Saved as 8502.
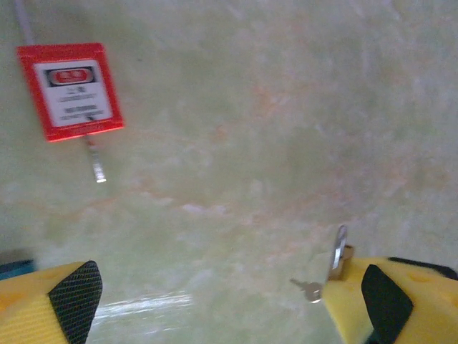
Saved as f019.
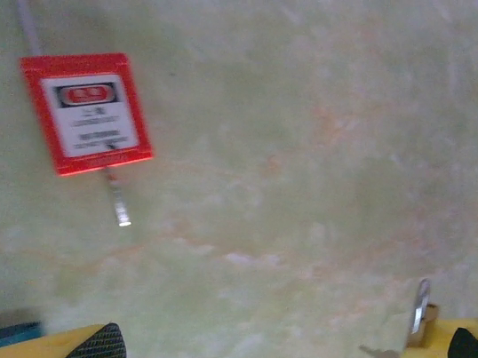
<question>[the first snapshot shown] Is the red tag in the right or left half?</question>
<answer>Left</answer>
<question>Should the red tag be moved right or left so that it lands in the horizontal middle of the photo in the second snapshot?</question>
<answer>Right</answer>
